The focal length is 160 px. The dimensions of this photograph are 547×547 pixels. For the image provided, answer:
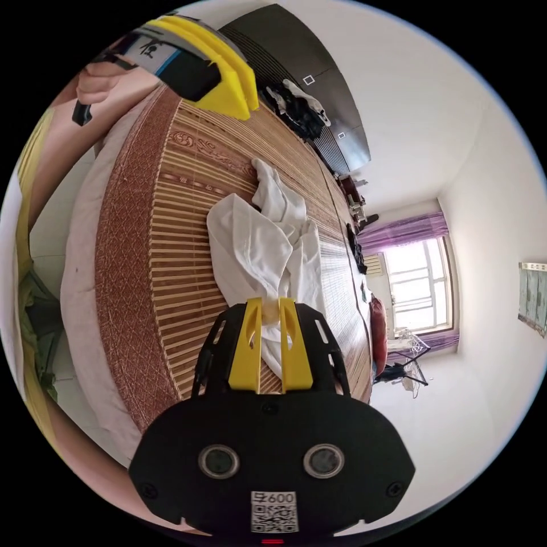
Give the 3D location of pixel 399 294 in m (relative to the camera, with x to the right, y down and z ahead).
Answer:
(3.649, 0.439, 3.815)

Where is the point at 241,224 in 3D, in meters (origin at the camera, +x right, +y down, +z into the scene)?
(-0.047, -0.083, 0.230)

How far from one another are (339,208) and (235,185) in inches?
47.96

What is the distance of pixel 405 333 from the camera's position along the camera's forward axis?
3.33 metres

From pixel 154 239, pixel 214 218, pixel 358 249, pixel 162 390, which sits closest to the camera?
pixel 162 390

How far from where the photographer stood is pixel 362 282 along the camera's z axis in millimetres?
1448

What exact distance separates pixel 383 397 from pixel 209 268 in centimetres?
433.2

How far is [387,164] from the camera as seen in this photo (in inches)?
70.08

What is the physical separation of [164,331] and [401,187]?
162.00 inches

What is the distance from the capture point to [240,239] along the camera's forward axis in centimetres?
22.6

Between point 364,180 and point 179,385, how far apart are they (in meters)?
3.09

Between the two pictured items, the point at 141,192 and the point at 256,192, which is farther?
the point at 256,192

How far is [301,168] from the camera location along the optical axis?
2.212 feet

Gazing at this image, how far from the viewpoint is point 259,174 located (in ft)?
1.08

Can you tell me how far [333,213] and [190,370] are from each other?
1.08 meters

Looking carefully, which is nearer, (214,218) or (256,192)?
(214,218)

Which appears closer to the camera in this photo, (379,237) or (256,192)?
(256,192)

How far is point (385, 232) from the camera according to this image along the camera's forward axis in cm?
365.2

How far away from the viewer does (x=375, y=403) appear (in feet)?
8.07

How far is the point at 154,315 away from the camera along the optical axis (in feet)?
0.50

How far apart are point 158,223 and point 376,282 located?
16.532 feet

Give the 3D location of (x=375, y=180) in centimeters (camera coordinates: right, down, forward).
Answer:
(183.6, -178.9, 222.3)

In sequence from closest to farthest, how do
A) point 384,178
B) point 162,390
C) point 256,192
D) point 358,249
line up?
point 162,390 → point 256,192 → point 358,249 → point 384,178
